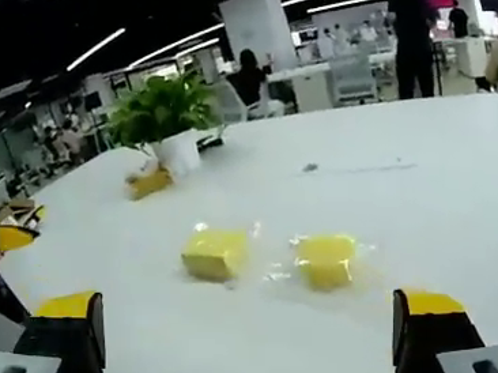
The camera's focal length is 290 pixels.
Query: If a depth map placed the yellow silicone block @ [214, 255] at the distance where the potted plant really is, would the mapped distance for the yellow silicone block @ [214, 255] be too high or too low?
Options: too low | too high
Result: too high
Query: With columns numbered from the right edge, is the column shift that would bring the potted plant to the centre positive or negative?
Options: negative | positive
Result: negative
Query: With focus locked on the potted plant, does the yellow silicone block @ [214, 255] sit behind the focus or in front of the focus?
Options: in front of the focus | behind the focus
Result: in front of the focus
